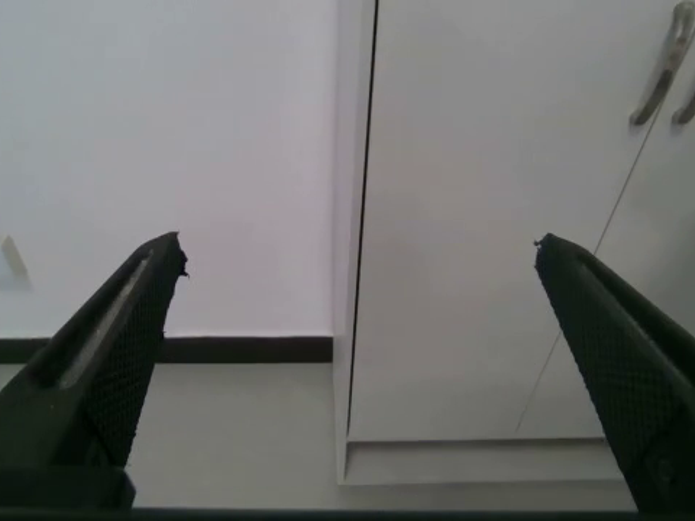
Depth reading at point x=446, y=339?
It's about 61.7 cm away.

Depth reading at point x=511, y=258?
It's about 54.6 cm away.

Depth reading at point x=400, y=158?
It's about 45.3 cm away.

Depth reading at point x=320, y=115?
It's about 72.7 cm away.

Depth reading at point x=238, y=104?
It's about 70.9 cm away.

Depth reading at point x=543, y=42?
It's about 40.5 cm away.

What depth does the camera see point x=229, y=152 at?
Its depth is about 75.0 cm.

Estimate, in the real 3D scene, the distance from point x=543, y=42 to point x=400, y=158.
~15.2 cm

